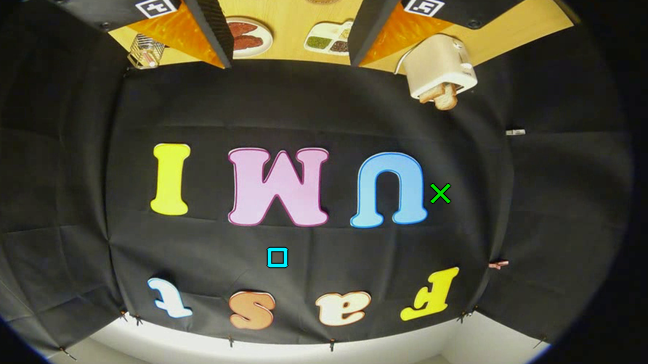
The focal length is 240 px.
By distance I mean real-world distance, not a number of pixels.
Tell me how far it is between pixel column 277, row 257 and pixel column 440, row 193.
roughly 69.7 cm
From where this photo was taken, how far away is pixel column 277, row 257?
roughly 82.2 cm
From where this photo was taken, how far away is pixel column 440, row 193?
roughly 89.8 cm
